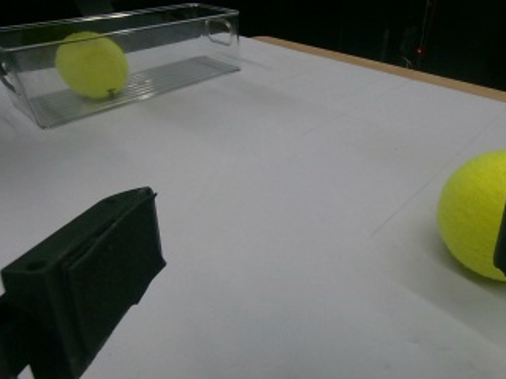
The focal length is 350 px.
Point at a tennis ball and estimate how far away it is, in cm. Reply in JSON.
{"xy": [90, 62], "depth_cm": 32.3}
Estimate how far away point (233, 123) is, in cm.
33.2
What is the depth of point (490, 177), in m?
0.154
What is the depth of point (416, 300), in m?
0.170
